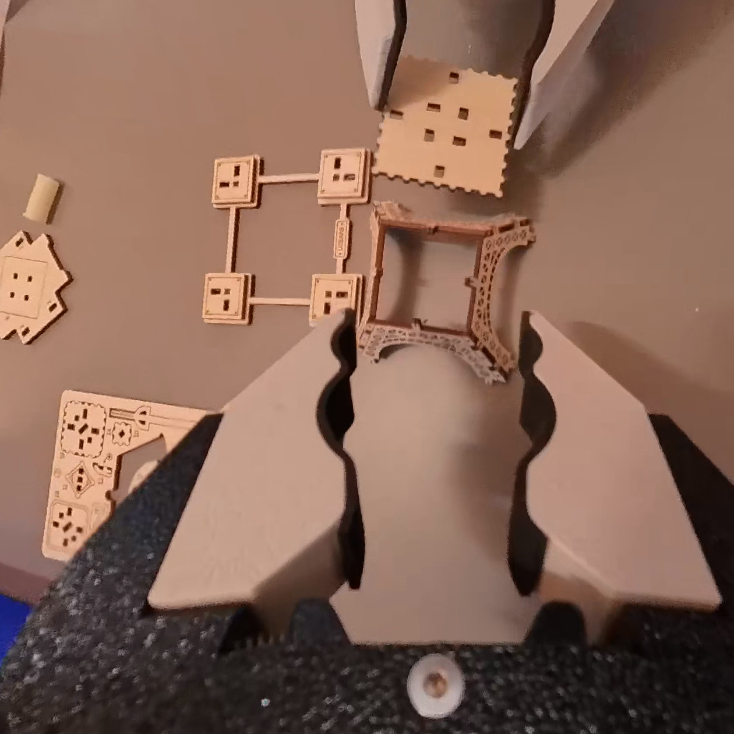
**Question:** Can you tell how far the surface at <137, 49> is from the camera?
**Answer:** ~28 cm.

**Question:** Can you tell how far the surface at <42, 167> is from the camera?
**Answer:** ~30 cm.

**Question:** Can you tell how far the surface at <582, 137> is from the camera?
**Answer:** ~18 cm.

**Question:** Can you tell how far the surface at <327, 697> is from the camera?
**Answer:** ~5 cm.

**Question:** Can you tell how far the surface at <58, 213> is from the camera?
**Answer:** ~30 cm.

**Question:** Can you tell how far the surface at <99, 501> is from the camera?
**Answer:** ~27 cm.

